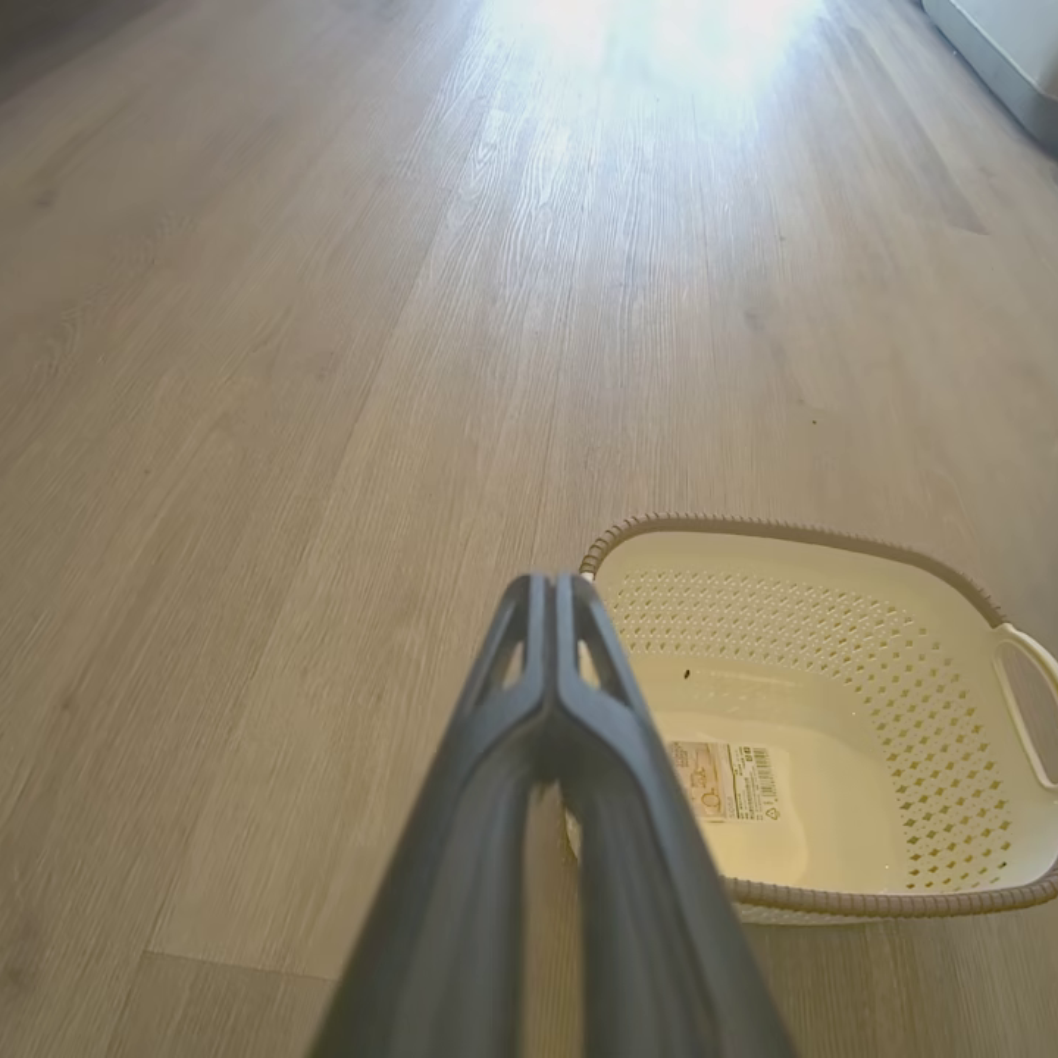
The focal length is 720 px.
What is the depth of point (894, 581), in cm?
51.9
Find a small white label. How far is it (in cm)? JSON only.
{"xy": [725, 773], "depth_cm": 53.2}
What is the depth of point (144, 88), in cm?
106.8
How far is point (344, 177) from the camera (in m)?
1.005
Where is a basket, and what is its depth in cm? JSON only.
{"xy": [816, 644], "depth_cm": 57.2}
